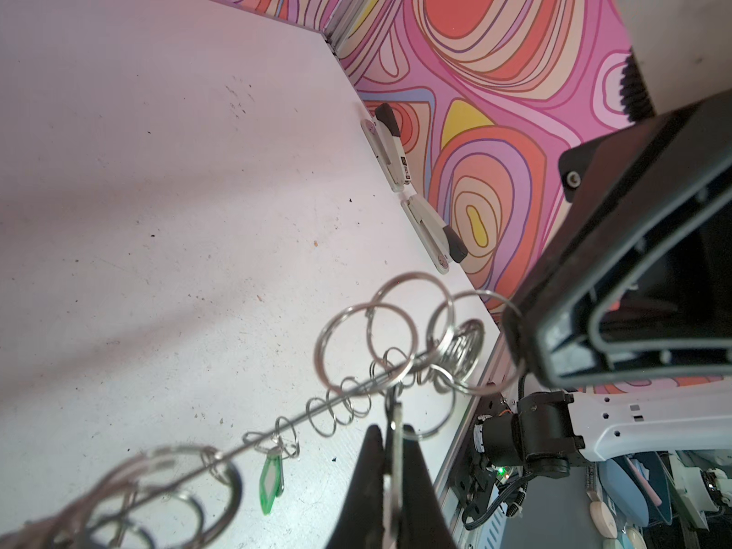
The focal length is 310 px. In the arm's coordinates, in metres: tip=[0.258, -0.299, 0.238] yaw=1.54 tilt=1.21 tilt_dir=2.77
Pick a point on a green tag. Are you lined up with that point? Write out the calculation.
Green tag: at (272, 470)
Going straight down, the gripper lands at: (185, 482)
Offset right in the image ≈ 0.067 m
Offset up in the image ≈ 0.010 m
Image right, in the arm's axes = (cos(yaw), sin(yaw)) = (cos(1.54), sin(1.54)) = (0.031, 1.000)
Image up, in the arm's axes = (-sin(yaw), cos(yaw)) = (-1.000, 0.031)
Move = offset right · image right + offset up · image up = 0.067 · (0.031, 1.000) + 0.010 · (-1.000, 0.031) = (-0.008, 0.067) m
Goal = tip + move = (0.258, -0.299) + (-0.008, 0.067) = (0.250, -0.232) m
Length of the move = √((-0.008)² + 0.067²) = 0.067 m
Lined up (within 0.02 m)? 0.067 ≥ 0.02, so no
